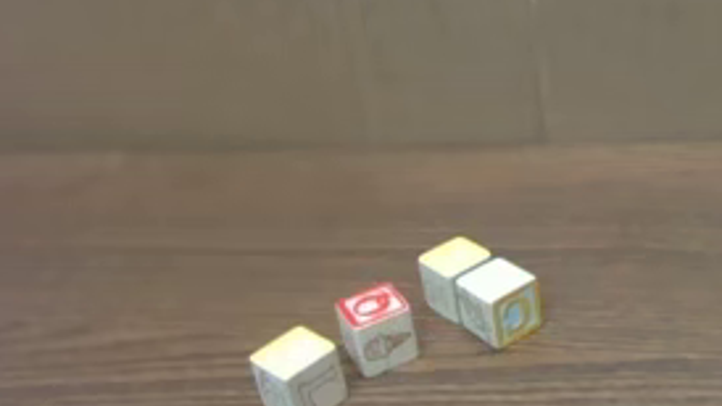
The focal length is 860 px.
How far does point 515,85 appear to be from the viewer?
0.625 meters

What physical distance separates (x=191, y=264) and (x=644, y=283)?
0.949ft

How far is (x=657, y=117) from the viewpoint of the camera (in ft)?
1.934

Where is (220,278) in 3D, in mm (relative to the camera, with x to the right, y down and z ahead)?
(-84, 46, 551)

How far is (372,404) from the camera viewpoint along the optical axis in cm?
40.5

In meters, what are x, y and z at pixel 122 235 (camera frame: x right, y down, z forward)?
(-0.164, 0.023, 0.641)

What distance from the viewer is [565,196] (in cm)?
54.9

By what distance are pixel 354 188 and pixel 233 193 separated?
96 mm

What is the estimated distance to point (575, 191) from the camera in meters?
0.550

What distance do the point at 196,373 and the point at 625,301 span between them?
0.225 metres

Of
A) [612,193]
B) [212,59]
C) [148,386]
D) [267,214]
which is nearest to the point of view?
[148,386]

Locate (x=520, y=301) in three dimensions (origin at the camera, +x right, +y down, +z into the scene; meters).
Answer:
(0.079, 0.048, 0.415)

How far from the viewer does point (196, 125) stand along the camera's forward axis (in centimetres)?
77.0

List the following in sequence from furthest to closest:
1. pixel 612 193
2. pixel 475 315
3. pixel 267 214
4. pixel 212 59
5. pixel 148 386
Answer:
pixel 212 59 → pixel 267 214 → pixel 612 193 → pixel 148 386 → pixel 475 315

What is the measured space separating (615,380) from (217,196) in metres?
0.377

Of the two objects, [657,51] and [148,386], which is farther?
[657,51]

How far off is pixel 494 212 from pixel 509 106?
0.393 feet

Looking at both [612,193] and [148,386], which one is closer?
[148,386]

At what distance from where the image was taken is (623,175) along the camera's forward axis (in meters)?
0.555

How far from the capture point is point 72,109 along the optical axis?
82.4 centimetres

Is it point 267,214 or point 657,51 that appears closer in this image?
point 657,51

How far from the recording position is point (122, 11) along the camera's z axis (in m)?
0.750

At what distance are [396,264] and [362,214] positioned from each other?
8.2 centimetres
